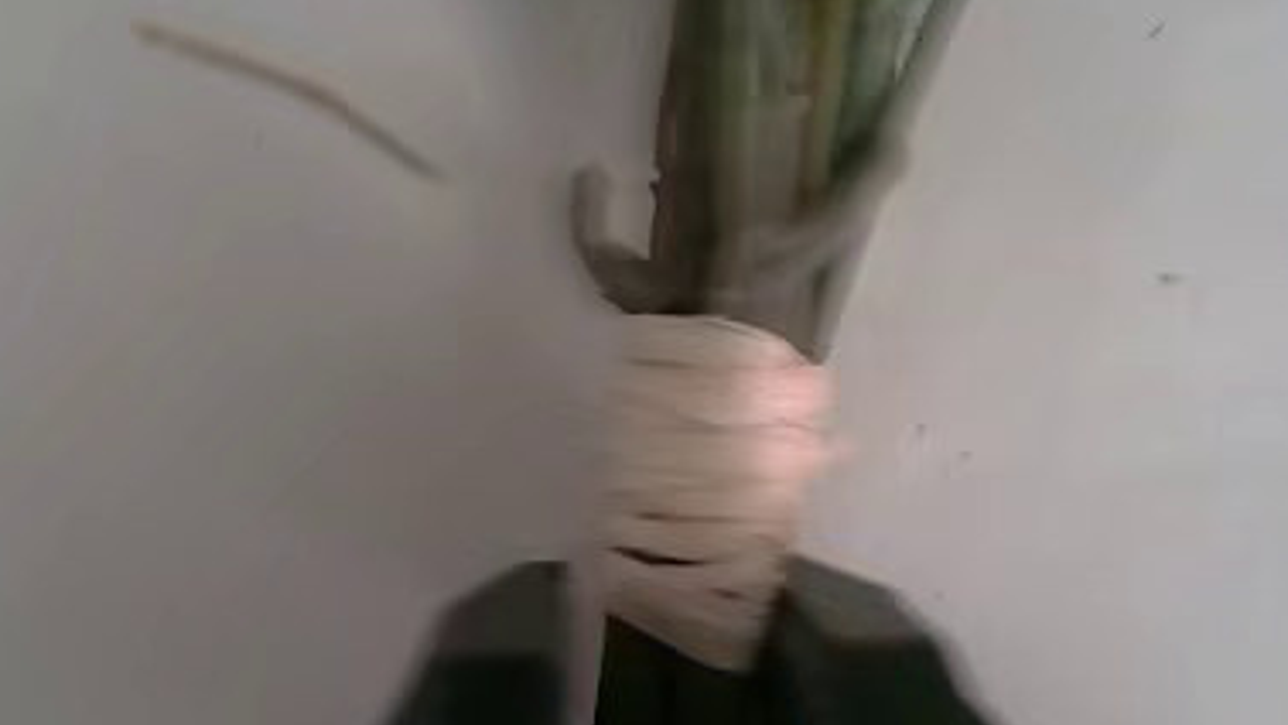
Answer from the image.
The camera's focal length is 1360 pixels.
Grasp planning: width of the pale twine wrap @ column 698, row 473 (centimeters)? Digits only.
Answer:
1.3
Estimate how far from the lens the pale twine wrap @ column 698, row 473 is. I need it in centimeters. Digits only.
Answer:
8.7
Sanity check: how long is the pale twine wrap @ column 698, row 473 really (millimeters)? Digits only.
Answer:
21
